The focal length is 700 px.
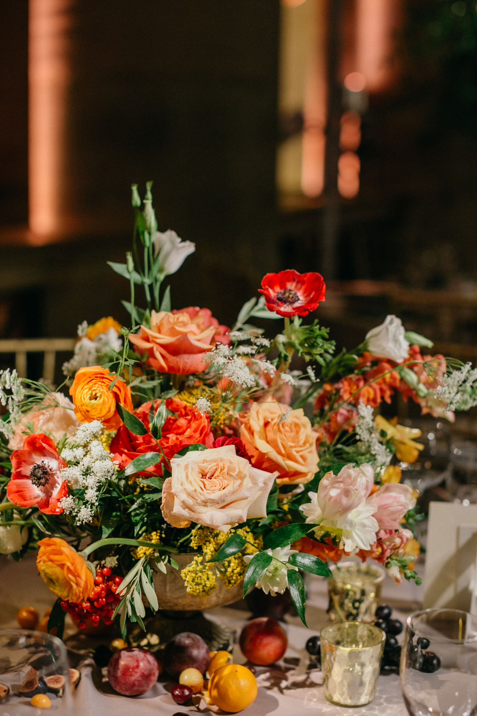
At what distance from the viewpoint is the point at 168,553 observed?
2.69 feet

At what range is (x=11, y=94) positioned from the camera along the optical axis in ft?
12.6

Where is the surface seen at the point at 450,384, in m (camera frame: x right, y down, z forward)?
(0.27, 0.03, 0.91)

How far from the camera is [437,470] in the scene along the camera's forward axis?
49.3 inches

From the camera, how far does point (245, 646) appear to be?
0.93 m

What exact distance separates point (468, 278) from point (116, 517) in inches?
206

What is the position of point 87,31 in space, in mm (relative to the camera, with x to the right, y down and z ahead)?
(-828, -1784, 3865)

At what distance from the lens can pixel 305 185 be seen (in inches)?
316

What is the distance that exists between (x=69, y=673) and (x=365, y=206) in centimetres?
676

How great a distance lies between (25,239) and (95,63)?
3.84ft

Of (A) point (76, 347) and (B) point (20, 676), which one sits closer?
(B) point (20, 676)

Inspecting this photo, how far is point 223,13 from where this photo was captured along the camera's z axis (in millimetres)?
4341

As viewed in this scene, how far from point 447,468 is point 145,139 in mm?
3288

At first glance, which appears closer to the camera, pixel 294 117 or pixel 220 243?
pixel 220 243

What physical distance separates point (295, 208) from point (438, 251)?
1287mm

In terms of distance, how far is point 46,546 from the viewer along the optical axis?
0.73 metres

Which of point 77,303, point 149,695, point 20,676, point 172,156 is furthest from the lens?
point 172,156

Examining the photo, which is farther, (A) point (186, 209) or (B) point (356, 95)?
(B) point (356, 95)

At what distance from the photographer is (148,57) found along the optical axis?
4060 millimetres

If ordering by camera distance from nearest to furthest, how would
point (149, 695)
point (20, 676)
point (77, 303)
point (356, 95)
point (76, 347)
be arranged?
point (20, 676)
point (149, 695)
point (76, 347)
point (77, 303)
point (356, 95)

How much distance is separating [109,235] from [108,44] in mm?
1102

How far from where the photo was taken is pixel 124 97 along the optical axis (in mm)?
3962

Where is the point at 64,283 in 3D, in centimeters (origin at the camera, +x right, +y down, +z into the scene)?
(-86, -37, 348)
